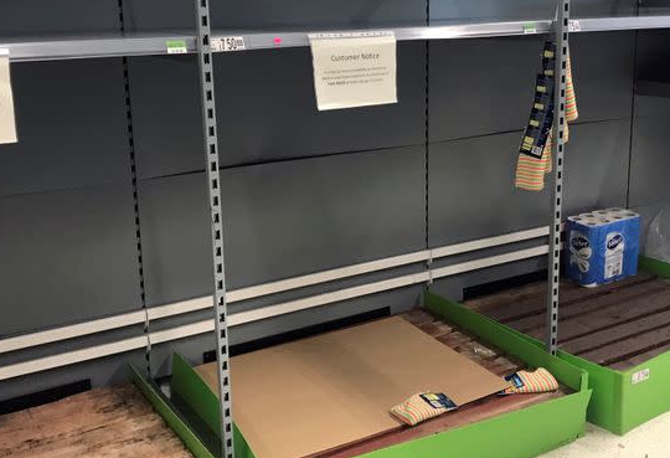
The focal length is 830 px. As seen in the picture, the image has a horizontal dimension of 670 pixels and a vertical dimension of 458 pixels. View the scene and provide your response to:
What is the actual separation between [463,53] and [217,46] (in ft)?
3.95

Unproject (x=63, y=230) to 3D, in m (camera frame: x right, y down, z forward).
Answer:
(-0.71, 0.00, 2.20)

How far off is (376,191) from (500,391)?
77cm

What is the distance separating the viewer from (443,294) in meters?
2.87

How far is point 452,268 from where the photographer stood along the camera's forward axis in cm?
285

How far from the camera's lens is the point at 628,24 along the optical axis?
7.28 ft

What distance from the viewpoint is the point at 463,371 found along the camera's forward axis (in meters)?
2.32

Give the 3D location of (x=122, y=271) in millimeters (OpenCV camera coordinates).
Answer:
(-584, 116, 2301)

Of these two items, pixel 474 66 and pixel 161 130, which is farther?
pixel 474 66

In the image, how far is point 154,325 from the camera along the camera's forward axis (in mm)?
2377

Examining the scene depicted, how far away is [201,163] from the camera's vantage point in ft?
7.69

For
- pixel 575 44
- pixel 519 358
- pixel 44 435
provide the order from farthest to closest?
pixel 575 44, pixel 519 358, pixel 44 435

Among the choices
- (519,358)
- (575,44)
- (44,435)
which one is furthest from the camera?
(575,44)

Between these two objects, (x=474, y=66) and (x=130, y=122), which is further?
(x=474, y=66)

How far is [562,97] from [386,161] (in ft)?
2.14

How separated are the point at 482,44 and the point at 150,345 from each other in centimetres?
142

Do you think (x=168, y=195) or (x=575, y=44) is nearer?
(x=168, y=195)

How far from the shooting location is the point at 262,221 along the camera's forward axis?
97.0 inches

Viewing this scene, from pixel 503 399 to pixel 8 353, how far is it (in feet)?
4.28

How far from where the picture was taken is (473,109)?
276cm

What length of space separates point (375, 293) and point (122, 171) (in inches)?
36.8

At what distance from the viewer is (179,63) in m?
2.23

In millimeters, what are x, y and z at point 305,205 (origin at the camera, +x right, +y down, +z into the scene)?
(-88, -72, 2529)
